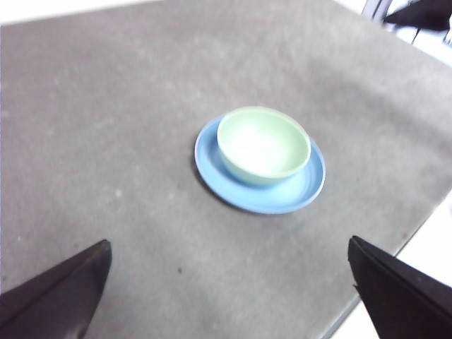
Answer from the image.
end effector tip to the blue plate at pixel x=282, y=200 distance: 34.2 centimeters
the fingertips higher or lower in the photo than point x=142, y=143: lower
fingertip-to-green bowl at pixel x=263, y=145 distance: 41.9 centimeters
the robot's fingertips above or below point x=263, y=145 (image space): below
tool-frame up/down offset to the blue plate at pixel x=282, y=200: down by 12.9 centimeters
